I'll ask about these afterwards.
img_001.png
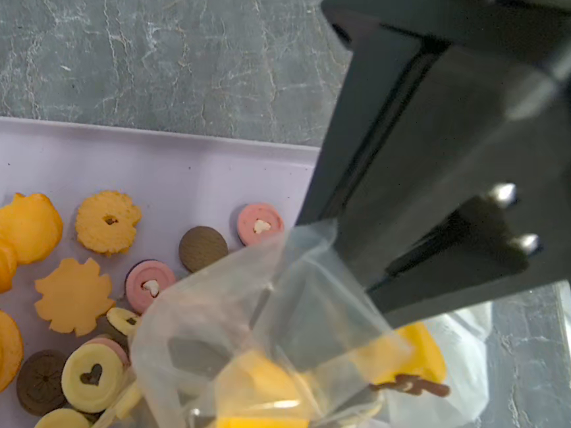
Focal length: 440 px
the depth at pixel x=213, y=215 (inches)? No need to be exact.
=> Pixel x=213, y=215 is at a depth of 11in.
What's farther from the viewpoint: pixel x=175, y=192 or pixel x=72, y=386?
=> Depth comparison of pixel x=175, y=192 and pixel x=72, y=386: the farther is pixel x=175, y=192.
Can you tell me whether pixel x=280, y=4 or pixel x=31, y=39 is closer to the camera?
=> Weighing pixel x=280, y=4 against pixel x=31, y=39 for camera distance, the nearer is pixel x=31, y=39.
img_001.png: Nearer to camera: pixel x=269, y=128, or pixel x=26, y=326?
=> Of pixel x=269, y=128 and pixel x=26, y=326, the one in front from the camera's view is pixel x=26, y=326.
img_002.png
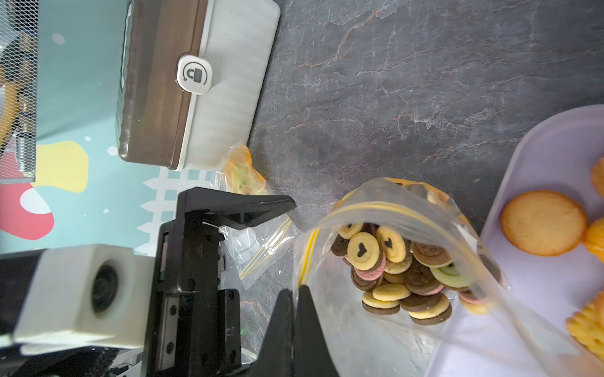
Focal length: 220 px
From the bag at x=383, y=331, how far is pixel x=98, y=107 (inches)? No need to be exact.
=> distance from the bag at x=383, y=331 to pixel x=98, y=107 is roughly 24in
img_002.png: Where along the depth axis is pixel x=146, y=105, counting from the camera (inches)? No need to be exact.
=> The range from the camera to pixel x=146, y=105 is 13in.
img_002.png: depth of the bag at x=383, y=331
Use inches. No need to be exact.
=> From where the picture was taken, the bag at x=383, y=331 is about 10in away.
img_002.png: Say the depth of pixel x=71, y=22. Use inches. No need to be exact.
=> The image puts pixel x=71, y=22 at a depth of 14in.
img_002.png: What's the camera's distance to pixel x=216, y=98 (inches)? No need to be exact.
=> The camera is separated from pixel x=216, y=98 by 15in.
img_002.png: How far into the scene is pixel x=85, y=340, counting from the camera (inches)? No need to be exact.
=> Judging by eye, pixel x=85, y=340 is 4in from the camera.
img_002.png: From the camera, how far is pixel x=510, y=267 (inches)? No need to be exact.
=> The camera sees pixel x=510, y=267 at a depth of 7in.
